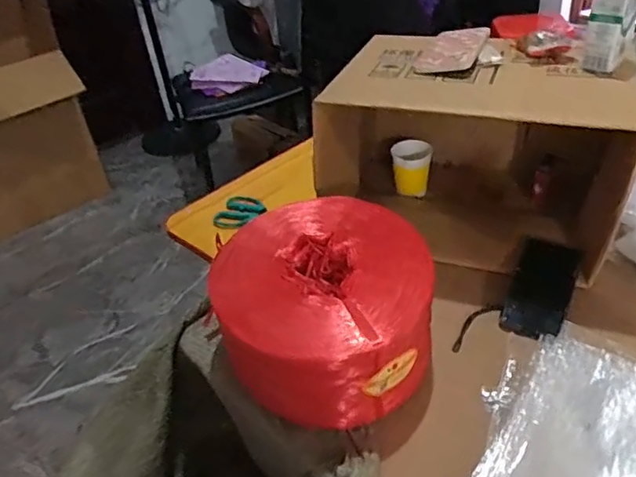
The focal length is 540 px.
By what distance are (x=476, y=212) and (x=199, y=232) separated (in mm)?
504

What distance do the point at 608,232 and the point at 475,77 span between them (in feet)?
0.91

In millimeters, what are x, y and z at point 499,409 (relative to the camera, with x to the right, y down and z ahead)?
(191, 181, 569)

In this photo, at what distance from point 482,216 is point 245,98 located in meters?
1.50

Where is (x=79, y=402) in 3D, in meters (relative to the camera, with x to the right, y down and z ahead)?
(-0.669, 0.459, 1.515)

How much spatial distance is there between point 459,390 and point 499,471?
0.21 metres

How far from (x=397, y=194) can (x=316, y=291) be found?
393 millimetres

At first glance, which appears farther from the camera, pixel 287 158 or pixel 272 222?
pixel 287 158

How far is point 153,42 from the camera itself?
247.3 cm

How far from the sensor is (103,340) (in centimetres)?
170.9

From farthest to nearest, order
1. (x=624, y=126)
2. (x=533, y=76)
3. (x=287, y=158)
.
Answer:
(x=287, y=158) > (x=533, y=76) > (x=624, y=126)

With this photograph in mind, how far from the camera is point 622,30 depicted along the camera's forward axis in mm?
710

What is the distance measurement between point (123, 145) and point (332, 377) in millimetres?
2233

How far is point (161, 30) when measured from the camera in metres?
2.51

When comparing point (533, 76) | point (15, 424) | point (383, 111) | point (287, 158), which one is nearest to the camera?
point (533, 76)

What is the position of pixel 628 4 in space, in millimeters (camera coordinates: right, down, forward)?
(399, -301, 694)

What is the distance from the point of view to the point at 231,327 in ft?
2.01

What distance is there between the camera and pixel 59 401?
1.53 meters

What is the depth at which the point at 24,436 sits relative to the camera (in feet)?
4.72

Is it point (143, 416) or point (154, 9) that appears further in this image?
point (154, 9)

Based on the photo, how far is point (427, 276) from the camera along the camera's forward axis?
61.3 cm

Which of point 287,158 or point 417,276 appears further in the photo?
point 287,158

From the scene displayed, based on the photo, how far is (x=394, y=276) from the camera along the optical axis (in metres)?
0.62
